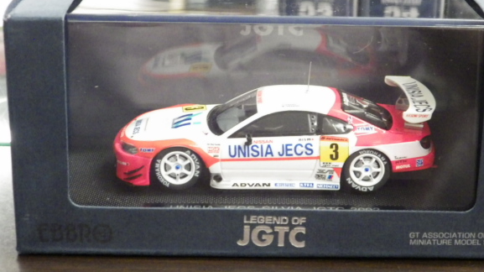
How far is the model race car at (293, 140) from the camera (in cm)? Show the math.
Edges: (115, 154), (429, 128)
Real size ≈ 10.3 cm
Size in pixels = √((429 - 115)² + (154 - 128)²) = 315 px
Focal length ≈ 1100 px
Depth = focal length × real size / size in pixels = 1100 × 10.3 / 315 = 36.0 cm
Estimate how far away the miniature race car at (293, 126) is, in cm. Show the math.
Edges: (115, 156), (430, 130)
Real size ≈ 10.3 cm
Size in pixels = √((430 - 115)² + (156 - 130)²) = 316 px
Depth = focal length × real size / size in pixels = 1100 × 10.3 / 316 = 35.9 cm
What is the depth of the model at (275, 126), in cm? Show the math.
Edges: (115, 155), (429, 128)
Real size ≈ 10.3 cm
Size in pixels = √((429 - 115)² + (155 - 128)²) = 315 px
Depth = focal length × real size / size in pixels = 1100 × 10.3 / 315 = 36.0 cm
